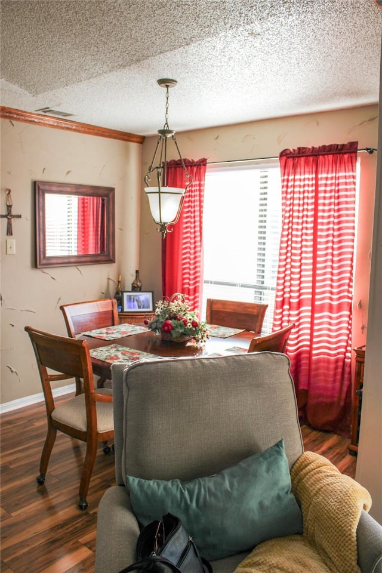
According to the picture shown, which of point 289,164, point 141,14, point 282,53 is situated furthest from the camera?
point 289,164

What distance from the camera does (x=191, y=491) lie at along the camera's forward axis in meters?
1.46

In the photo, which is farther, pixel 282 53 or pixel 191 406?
pixel 282 53

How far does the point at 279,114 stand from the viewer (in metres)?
3.71

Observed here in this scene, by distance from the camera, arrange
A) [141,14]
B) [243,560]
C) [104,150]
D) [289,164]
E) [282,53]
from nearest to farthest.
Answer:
[243,560]
[141,14]
[282,53]
[289,164]
[104,150]

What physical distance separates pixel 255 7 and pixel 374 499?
2.20m

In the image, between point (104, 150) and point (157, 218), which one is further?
point (104, 150)

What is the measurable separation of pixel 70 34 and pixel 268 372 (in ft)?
5.70

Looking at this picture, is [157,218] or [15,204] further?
[15,204]

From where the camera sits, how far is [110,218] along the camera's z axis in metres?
4.58

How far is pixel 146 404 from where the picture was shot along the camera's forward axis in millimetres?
1567

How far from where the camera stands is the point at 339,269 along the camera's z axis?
3455 millimetres

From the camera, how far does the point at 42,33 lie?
6.99ft

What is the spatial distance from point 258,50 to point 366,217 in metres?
1.60

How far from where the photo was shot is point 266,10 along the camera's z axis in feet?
6.17

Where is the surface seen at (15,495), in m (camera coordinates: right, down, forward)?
(-1.00, 1.19, 2.66)

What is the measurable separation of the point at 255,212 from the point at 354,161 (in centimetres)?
101

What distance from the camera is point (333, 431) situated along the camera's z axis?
11.7 ft

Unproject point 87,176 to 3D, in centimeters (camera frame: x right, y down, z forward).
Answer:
(-97, -102, 436)

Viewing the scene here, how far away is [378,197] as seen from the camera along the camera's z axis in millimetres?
2088

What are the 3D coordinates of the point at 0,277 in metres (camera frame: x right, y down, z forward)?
(-1.54, -0.07, 3.78)

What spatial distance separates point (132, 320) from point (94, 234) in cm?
90

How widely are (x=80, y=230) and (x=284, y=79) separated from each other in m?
2.32
